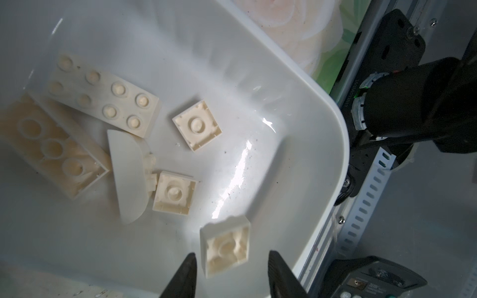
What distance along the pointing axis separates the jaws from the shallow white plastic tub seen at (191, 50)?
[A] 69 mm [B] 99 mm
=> [B]
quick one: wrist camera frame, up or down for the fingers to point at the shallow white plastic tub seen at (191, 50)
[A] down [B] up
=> [B]
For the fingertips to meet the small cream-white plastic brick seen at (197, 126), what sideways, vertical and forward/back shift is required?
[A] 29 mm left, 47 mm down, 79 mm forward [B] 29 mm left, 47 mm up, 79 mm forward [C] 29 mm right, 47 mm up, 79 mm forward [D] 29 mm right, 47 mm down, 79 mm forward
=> [B]
